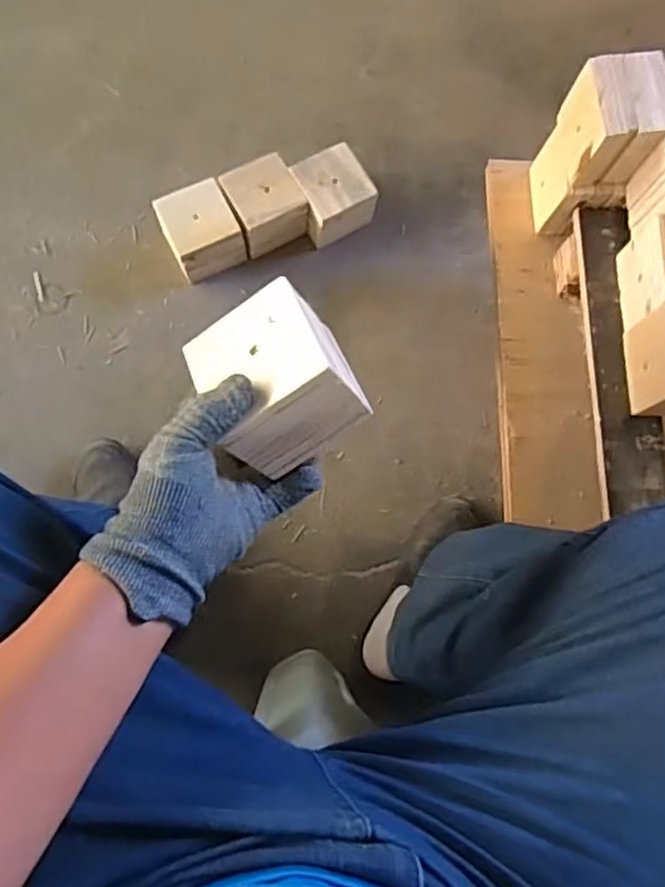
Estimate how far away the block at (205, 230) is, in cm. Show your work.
Edge pixels: (181, 188), (218, 273)
True size ≈ 12.9 cm
Size in pixels = sqrt((218 - 181)^2 + (273 - 188)^2) = 93 px
Focal length ≈ 660 px
Depth = focal length * true size / size in pixels = 660 * 12.9 / 93 = 91.5 cm
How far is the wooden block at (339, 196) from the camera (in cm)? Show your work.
Edge pixels: (314, 153), (352, 233)
True size ≈ 12.7 cm
Size in pixels = sqrt((352 - 314)^2 + (233 - 153)^2) = 89 px
Depth = focal length * true size / size in pixels = 660 * 12.7 / 89 = 94.2 cm
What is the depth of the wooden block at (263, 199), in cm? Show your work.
Edge pixels: (249, 162), (285, 245)
True size ≈ 12.9 cm
Size in pixels = sqrt((285 - 249)^2 + (245 - 162)^2) = 90 px
Depth = focal length * true size / size in pixels = 660 * 12.9 / 90 = 94.6 cm
